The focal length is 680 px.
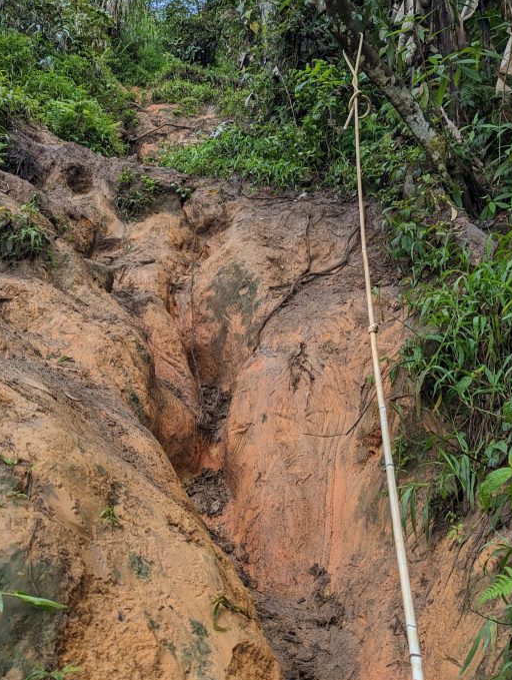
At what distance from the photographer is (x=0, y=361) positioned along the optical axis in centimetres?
349

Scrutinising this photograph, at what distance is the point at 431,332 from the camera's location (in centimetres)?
383

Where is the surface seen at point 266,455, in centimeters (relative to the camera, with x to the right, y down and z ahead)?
(7, 76, 449)

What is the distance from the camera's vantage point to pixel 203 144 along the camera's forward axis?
23.9 ft

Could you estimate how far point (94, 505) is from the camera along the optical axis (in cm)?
284

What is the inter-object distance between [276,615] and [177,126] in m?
6.40

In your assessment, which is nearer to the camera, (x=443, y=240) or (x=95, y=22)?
(x=443, y=240)

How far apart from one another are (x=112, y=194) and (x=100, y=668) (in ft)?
16.1

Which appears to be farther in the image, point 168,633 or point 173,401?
point 173,401

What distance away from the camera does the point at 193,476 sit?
480 centimetres

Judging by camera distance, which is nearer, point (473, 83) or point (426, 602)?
point (426, 602)

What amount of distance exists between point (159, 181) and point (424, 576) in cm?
466

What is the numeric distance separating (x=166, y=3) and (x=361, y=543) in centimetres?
1150

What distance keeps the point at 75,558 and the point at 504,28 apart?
17.4 ft

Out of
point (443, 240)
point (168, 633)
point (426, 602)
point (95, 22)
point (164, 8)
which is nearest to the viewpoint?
point (168, 633)

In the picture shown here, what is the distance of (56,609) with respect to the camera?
2.37 meters

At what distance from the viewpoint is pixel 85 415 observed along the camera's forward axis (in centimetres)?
351

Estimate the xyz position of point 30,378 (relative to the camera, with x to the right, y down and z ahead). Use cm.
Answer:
(-111, 19, 342)

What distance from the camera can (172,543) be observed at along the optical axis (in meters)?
2.94

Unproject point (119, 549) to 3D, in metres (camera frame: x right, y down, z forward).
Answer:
(-0.54, 0.83, 2.74)

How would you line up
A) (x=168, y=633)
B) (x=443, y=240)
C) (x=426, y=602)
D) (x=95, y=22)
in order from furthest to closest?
(x=95, y=22) > (x=443, y=240) > (x=426, y=602) > (x=168, y=633)

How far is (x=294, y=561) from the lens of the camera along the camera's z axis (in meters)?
4.02

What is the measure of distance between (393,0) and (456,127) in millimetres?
1431
